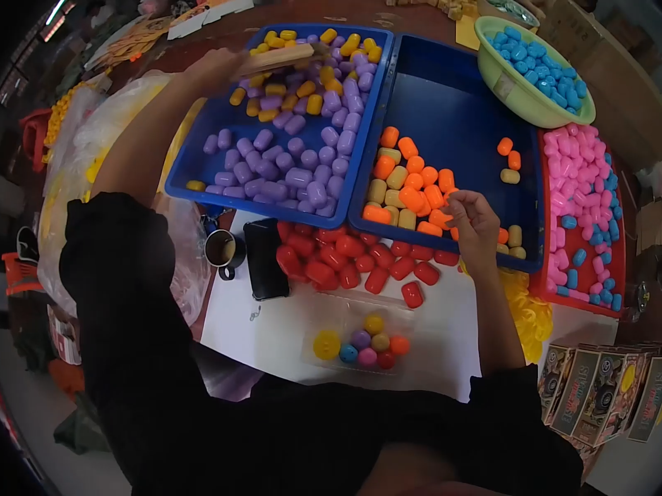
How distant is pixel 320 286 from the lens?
41.5 cm

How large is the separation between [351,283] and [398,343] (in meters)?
0.13

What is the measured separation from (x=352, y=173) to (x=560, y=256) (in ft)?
1.60

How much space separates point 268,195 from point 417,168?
0.895 feet

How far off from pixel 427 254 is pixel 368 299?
132 mm

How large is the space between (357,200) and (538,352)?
498 mm

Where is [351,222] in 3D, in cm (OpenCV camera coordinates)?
(3.2, -3.9, 38.6)

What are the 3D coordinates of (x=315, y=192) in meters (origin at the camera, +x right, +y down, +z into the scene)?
(-0.026, -0.090, 0.412)

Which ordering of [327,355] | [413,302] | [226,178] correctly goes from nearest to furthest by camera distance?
[327,355]
[413,302]
[226,178]

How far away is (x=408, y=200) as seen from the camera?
40.7cm

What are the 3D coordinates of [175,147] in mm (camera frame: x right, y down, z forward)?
(-330, -207, 429)

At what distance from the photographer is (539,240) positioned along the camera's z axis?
0.35 m

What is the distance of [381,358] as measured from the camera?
37.8cm

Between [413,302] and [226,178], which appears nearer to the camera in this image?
[413,302]

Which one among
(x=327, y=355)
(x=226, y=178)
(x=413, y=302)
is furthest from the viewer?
(x=226, y=178)

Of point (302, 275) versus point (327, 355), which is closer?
point (327, 355)

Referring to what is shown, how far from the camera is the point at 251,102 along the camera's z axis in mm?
502

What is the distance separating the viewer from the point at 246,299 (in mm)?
456

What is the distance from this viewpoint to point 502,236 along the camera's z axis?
0.42 m

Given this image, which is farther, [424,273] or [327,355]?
[424,273]

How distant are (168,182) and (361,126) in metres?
0.40

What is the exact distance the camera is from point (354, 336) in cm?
39.0

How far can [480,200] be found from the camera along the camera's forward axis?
280 millimetres
